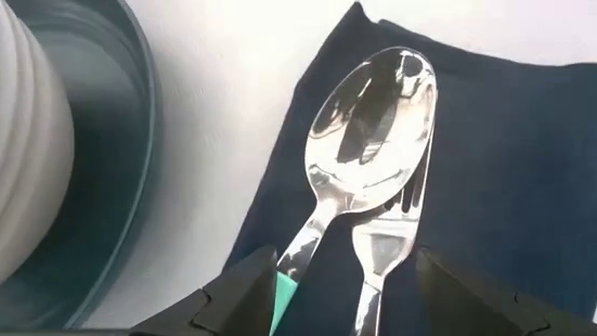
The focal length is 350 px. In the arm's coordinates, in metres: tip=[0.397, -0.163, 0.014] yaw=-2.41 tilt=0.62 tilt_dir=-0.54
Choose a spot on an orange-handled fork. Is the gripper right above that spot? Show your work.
Orange-handled fork: at (381, 255)
Spot straight below the gripper: (353, 260)
Gap right in the image ~ 0.011 m
Gap up in the image ~ 0.001 m
Image right, in the arm's axes = (cos(yaw), sin(yaw)) = (cos(-2.41), sin(-2.41)) = (-0.744, -0.668)
Image up, in the arm's axes = (-sin(yaw), cos(yaw)) = (0.668, -0.744)
Move = gap right * image right + gap up * image up = 0.011 * (-0.744, -0.668) + 0.001 * (0.668, -0.744) = (-0.008, -0.008) m
Goal = tip + move = (0.397, -0.163) + (-0.008, -0.008) = (0.389, -0.171) m
Distance to move = sqrt((-0.008)**2 + (-0.008)**2) = 0.011 m
Lined up (within 0.02 m)? 0.011 < 0.02, so yes
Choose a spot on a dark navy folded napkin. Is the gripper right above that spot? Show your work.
Dark navy folded napkin: at (528, 184)
Spot straight below the gripper: (353, 260)
Gap right in the image ~ 0.062 m
Gap up in the image ~ 0.025 m
Image right, in the arm's axes = (cos(yaw), sin(yaw)) = (cos(-2.41), sin(-2.41)) = (-0.744, -0.668)
Image up, in the arm's axes = (-sin(yaw), cos(yaw)) = (0.668, -0.744)
Move = gap right * image right + gap up * image up = 0.062 * (-0.744, -0.668) + 0.025 * (0.668, -0.744) = (-0.029, -0.060) m
Goal = tip + move = (0.397, -0.163) + (-0.029, -0.060) = (0.368, -0.223) m
Distance to move = sqrt((-0.029)**2 + (-0.060)**2) = 0.067 m
Lined up (within 0.02 m)? 0.067 >= 0.02, so no
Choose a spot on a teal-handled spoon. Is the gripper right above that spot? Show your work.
Teal-handled spoon: at (371, 103)
Spot straight below the gripper: (353, 260)
Gap right in the image ~ 0.009 m
Gap up in the image ~ 0.059 m
Image right, in the arm's axes = (cos(yaw), sin(yaw)) = (cos(-2.41), sin(-2.41)) = (-0.744, -0.668)
Image up, in the arm's axes = (-sin(yaw), cos(yaw)) = (0.668, -0.744)
Move = gap right * image right + gap up * image up = 0.009 * (-0.744, -0.668) + 0.059 * (0.668, -0.744) = (0.033, -0.050) m
Goal = tip + move = (0.397, -0.163) + (0.033, -0.050) = (0.430, -0.213) m
Distance to move = sqrt(0.033**2 + (-0.050)**2) = 0.060 m
Lined up (within 0.02 m)? 0.060 >= 0.02, so no
